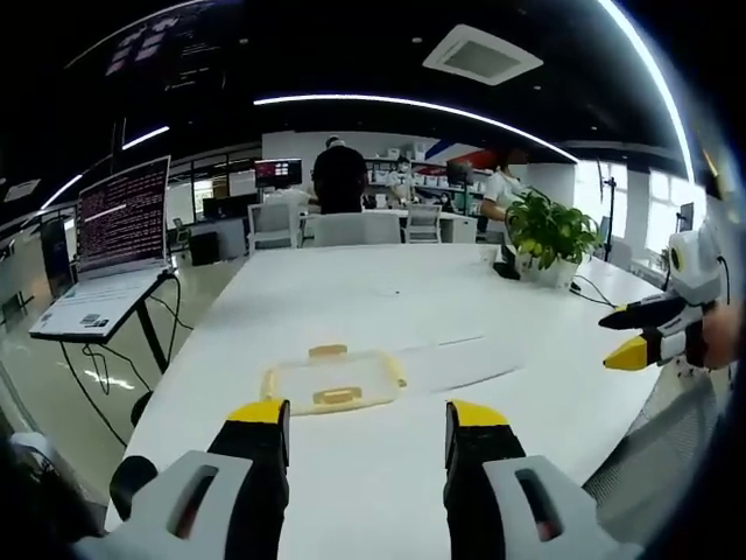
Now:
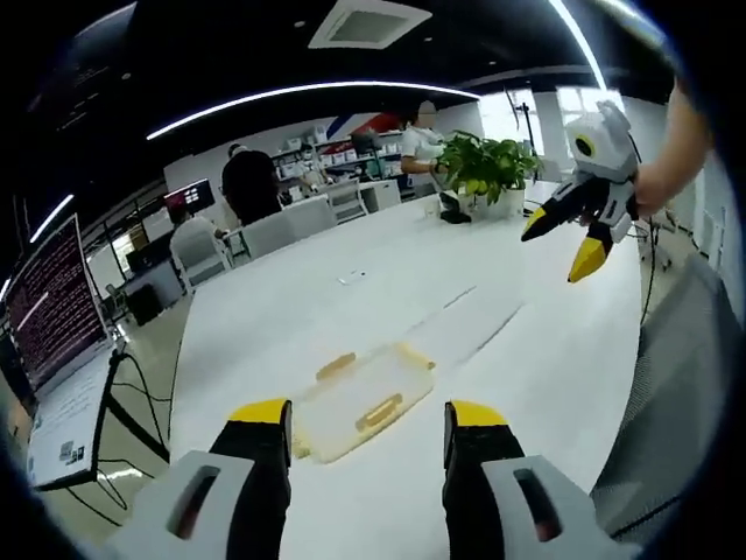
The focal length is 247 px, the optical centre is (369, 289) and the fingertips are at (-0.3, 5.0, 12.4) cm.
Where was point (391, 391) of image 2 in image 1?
[353, 384]
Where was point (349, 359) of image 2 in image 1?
[340, 350]
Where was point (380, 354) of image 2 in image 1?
[367, 357]
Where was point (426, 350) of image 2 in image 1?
[407, 371]
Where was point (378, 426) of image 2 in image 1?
[331, 406]
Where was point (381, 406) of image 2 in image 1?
[339, 391]
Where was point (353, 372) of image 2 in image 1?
[336, 362]
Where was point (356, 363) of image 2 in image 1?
[344, 356]
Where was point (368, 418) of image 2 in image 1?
[325, 395]
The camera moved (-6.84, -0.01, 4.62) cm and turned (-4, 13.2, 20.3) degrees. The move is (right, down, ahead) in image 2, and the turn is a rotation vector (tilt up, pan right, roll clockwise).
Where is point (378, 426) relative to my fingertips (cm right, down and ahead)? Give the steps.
Same point in image 1: (331, 406)
Lens distortion: noticeable, but triangulation still works here
Without the rotation = (331, 406) rotated by (4, -13.2, -20.3) degrees = (315, 406)
Disparity in x = 315 − 378 = -63 px
Pixels from centre = 315 − 369 = -54 px
Depth = (focal length × move right − pixels from centre × move ahead) / disparity = (247 × (-6.84) − (-54) × 4.62) / (-63) = (-1689.48 − (-249.48)) / (-63) = -1440 / (-63) = 22.9 cm
Right of the camera ≈ 1.0 cm
Down from the camera ≈ 14.3 cm
Offset = (right, down, depth) − fingertips = (1.0, 14.3, 22.9) − (-0.3, 5.0, 12.4) = (1.3, 9.3, 10.5) cm
Between the fingers? no
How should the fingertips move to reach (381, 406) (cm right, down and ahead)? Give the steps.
Same point in image 1: (339, 391)
Lens distortion: small
Without the rotation = (339, 391) rotated by (4, -13.2, -20.3) degrees = (317, 389)
Disparity in x = 317 − 381 = -64 px
Pixels from centre = 317 − 369 = -52 px
Depth = (focal length × move right − pixels from centre × move ahead) / disparity = (247 × (-6.84) − (-52) × 4.62) / (-64) = (-1689.48 − (-240.24)) / (-64) = -1449.24 / (-64) = 22.6 cm
Right of the camera ≈ 1.3 cm
Down from the camera ≈ 11.6 cm
Offset = (right, down, depth) − fingertips = (1.3, 11.6, 22.6) − (-0.3, 5.0, 12.4) = (1.6, 6.6, 10.2) cm
Between the fingers? no
